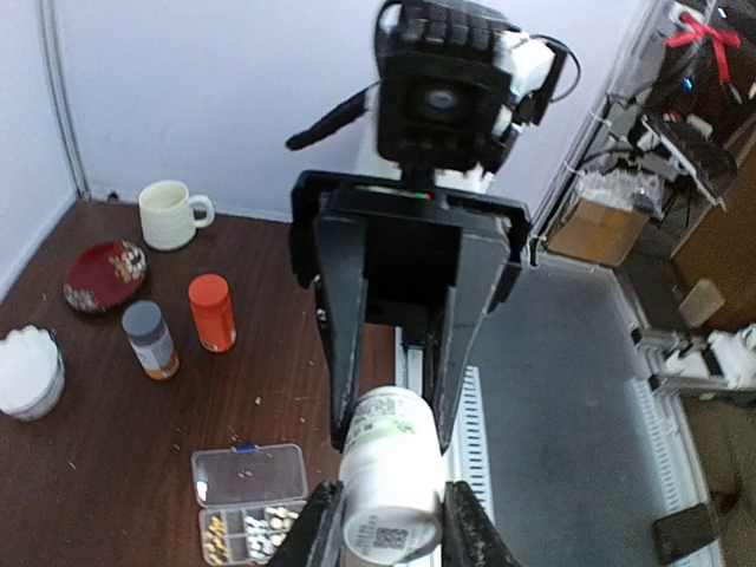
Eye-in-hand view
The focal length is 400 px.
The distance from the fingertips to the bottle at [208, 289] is 43.5 cm.
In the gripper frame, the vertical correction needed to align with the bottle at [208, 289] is 9.7 cm down.
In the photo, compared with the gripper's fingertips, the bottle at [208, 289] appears higher.
